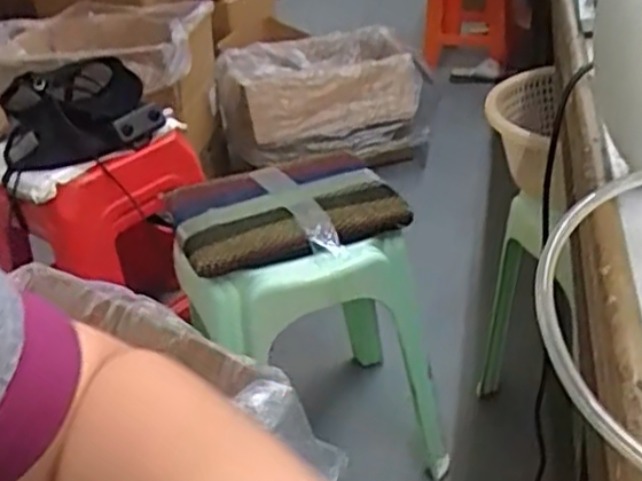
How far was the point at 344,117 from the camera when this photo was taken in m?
2.070

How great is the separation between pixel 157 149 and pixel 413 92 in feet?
2.960

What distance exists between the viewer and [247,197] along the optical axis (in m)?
1.145

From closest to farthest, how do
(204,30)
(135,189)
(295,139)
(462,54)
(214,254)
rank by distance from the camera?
(214,254) < (135,189) < (295,139) < (204,30) < (462,54)

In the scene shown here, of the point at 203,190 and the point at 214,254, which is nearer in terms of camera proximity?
the point at 214,254

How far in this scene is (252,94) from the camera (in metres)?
2.095

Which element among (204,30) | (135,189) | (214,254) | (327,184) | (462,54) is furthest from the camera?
(462,54)

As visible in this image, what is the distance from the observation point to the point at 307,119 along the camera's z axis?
6.949ft

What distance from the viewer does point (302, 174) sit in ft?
3.842

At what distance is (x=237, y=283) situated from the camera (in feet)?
3.387

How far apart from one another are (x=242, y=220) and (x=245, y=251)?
0.198ft

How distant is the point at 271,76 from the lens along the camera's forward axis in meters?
2.088

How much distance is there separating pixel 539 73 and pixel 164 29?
3.662 feet

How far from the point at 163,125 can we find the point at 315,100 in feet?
2.670

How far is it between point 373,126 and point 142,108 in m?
0.823

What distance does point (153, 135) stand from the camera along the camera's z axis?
1351mm

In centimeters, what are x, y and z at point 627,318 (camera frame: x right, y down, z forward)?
(15.6, 4.0, 39.3)

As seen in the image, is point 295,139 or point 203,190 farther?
point 295,139

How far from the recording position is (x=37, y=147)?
53.03 inches

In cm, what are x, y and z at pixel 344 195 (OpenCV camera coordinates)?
(3.3, -6.3, 109.2)

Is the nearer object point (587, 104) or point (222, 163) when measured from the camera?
point (587, 104)

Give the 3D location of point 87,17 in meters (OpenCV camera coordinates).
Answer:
(-0.652, -0.623, 2.200)

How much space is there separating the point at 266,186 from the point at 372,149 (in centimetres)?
107.8
